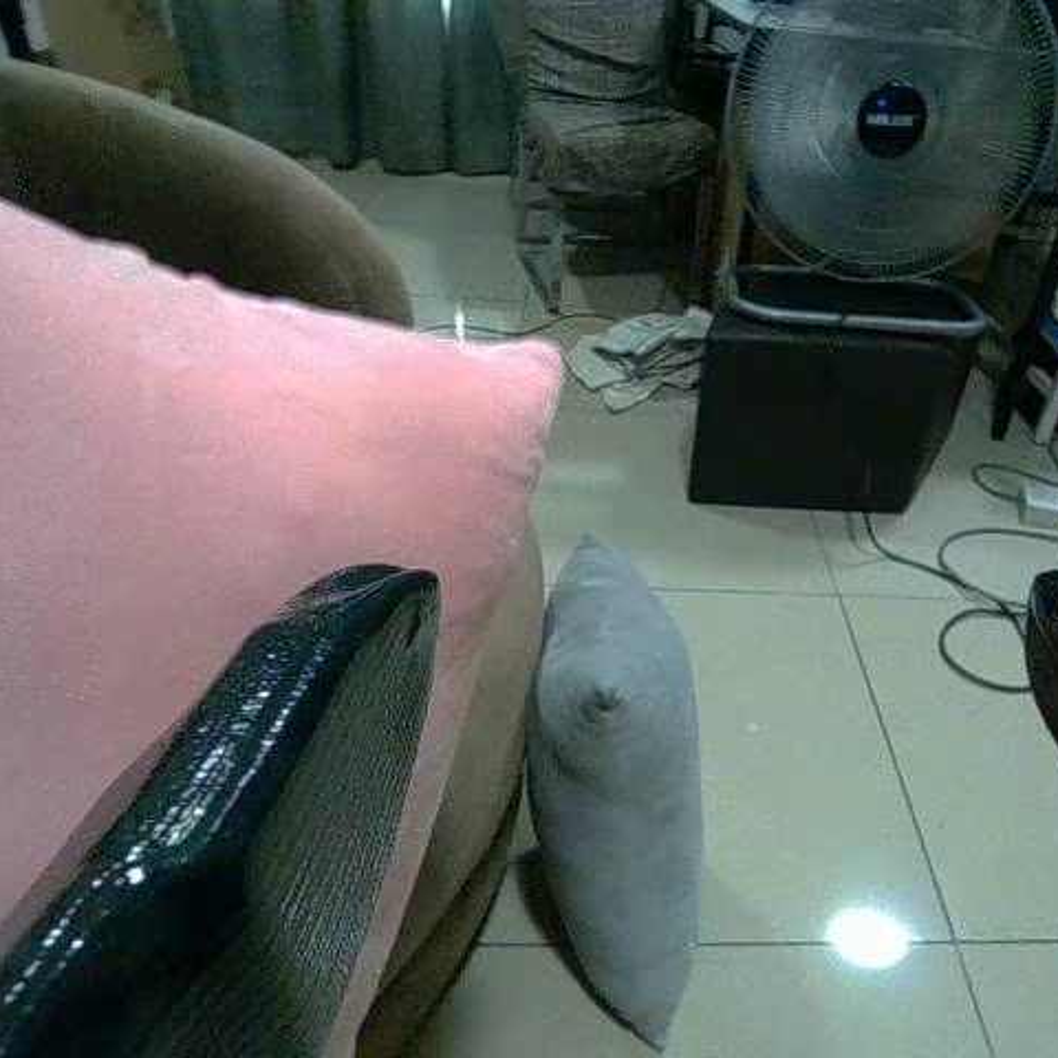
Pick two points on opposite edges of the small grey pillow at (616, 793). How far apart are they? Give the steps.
Actual size ≈ 14.5 cm
Opposite edges: (527, 793), (699, 793)
Apparent size = 699 - 527 = 172 px
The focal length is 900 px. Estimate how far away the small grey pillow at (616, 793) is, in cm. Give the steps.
Depth = focal length × actual size / apparent size = 900 × 14.5 / 172 = 75.9 cm
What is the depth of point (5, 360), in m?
0.231
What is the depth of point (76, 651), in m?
0.218
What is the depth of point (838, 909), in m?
0.923
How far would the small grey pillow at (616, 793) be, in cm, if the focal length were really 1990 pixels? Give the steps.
Depth = focal length × actual size / apparent size = 1990 × 14.5 / 172 = 167.8 cm
